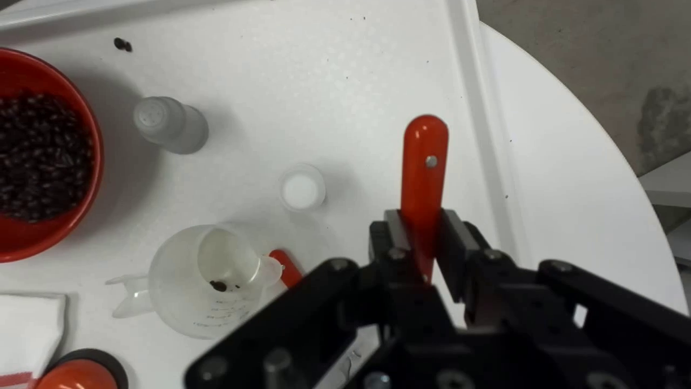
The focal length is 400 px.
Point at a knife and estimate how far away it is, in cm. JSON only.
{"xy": [425, 178], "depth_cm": 16.0}
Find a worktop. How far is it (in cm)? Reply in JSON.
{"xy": [567, 216], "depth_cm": 40.3}
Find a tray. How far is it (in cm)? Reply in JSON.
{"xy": [335, 81], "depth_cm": 37.2}
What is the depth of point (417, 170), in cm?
15.9
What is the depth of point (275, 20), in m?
0.365
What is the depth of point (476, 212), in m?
0.391
